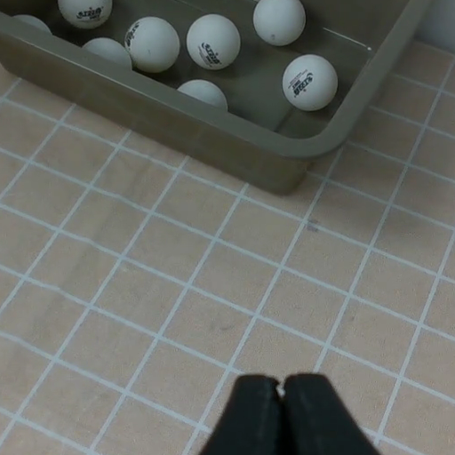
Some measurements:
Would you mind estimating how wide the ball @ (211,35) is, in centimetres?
about 4.0 cm
